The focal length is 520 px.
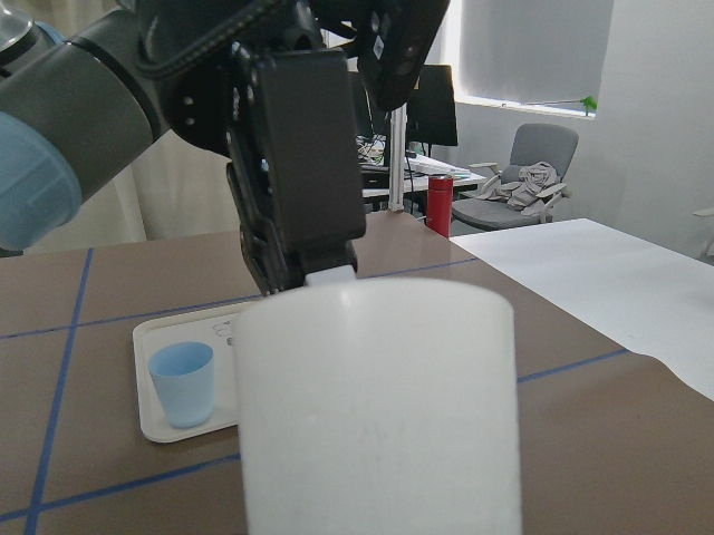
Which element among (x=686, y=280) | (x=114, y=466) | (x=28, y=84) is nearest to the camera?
(x=28, y=84)

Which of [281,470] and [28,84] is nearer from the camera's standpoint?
[281,470]

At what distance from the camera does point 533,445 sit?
1.970 ft

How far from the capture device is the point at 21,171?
0.868 feet

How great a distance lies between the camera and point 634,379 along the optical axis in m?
0.720

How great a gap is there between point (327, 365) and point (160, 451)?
52.9cm

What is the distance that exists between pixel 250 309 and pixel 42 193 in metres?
0.182

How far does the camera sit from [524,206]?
291.6cm

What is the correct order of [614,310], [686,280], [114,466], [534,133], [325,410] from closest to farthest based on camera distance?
[325,410] < [114,466] < [614,310] < [686,280] < [534,133]

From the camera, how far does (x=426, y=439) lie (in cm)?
14.6

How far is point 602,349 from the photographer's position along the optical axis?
792 mm

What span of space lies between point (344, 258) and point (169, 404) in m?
0.484

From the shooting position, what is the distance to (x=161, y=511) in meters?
0.516

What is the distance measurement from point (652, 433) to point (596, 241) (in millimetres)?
1018

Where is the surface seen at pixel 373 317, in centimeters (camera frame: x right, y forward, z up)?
(0.4, 14.8, -1.5)

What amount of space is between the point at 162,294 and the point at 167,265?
0.462 feet

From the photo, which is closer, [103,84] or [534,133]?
[103,84]

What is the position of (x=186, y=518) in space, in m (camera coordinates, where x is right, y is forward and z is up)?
(-0.169, 0.508, -0.250)

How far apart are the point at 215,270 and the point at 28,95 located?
82.4 centimetres

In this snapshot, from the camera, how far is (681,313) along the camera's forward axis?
3.651 ft

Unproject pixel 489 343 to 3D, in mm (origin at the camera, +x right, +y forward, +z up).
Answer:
(40, 159, -24)

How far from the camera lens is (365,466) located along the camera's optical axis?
14.4cm

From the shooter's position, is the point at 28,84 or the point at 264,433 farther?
the point at 28,84
